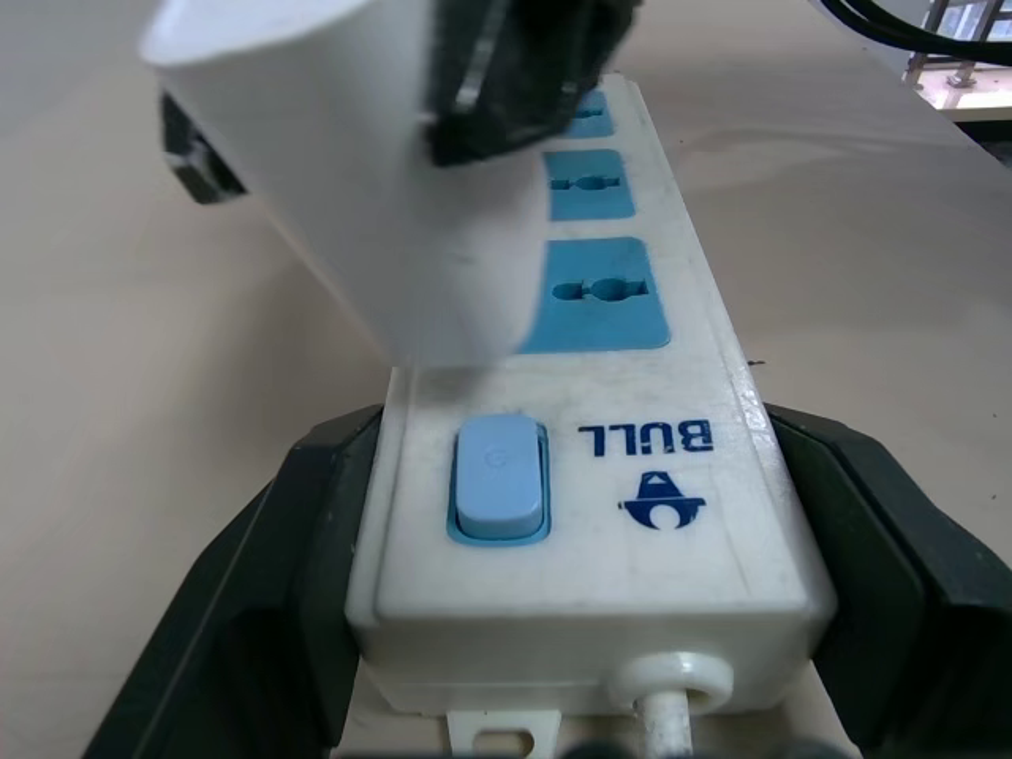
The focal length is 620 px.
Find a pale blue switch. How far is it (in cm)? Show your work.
Position in the image: (498, 476)
Opposite edges: (451, 479), (546, 479)
Size in the image = 546 - 451 = 95 px
Real size ~ 1.2 cm
Depth = focal length * real size / size in the image = 620 * 1.2 / 95 = 7.8 cm
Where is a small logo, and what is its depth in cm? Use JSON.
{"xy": [661, 498], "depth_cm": 7.7}
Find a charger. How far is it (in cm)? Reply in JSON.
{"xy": [373, 176], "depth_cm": 5.7}
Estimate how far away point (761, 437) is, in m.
0.085
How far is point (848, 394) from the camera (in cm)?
13.5
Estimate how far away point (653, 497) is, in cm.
7.8
